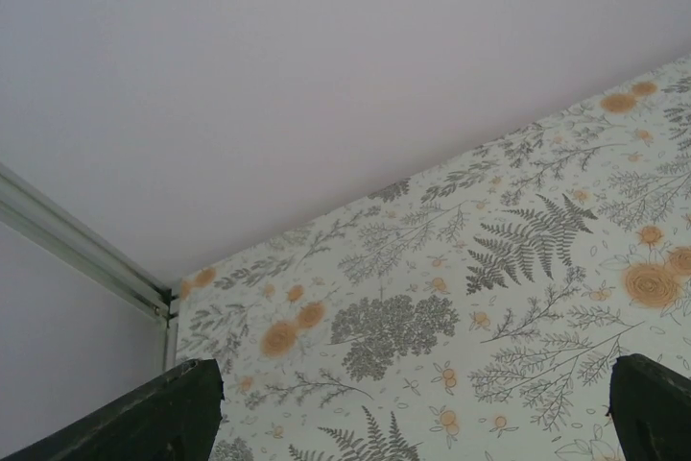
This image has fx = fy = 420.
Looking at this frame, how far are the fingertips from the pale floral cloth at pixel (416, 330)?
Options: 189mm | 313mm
313mm
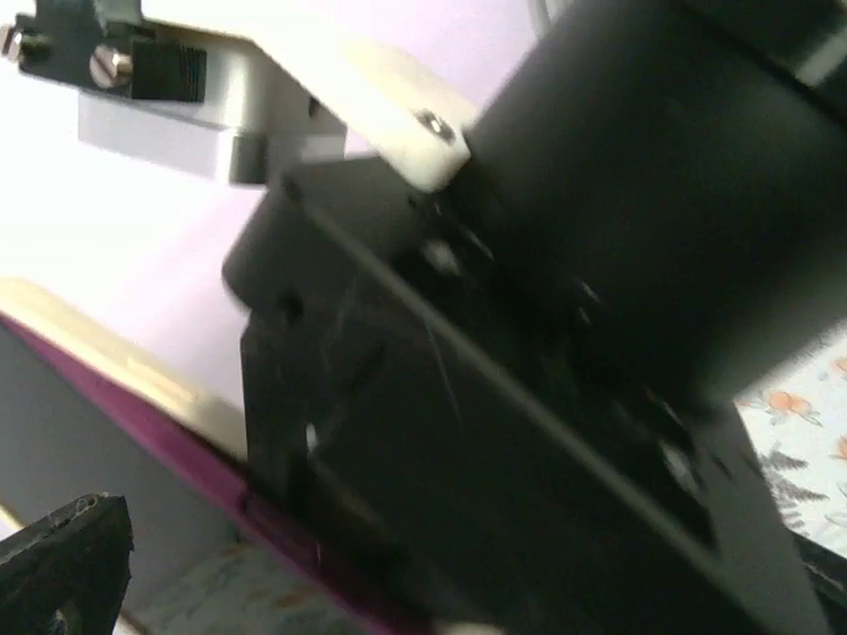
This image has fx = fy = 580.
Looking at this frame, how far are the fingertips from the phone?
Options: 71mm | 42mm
71mm
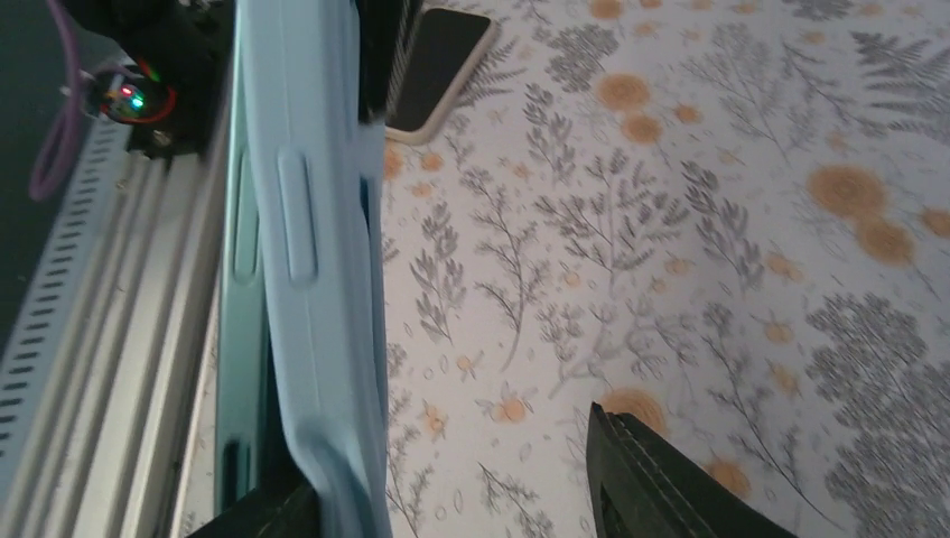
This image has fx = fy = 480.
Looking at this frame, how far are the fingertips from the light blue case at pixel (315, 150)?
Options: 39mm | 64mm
64mm
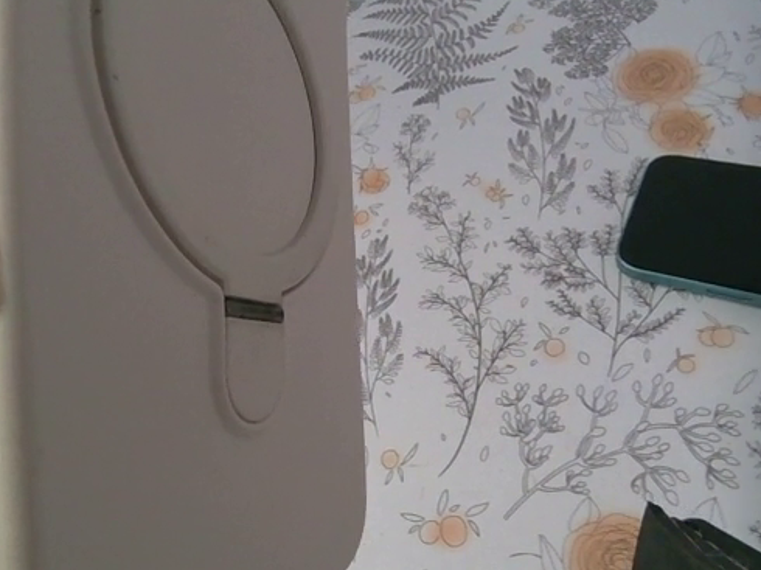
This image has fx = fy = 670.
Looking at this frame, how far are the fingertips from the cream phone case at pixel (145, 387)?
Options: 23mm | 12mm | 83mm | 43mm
43mm
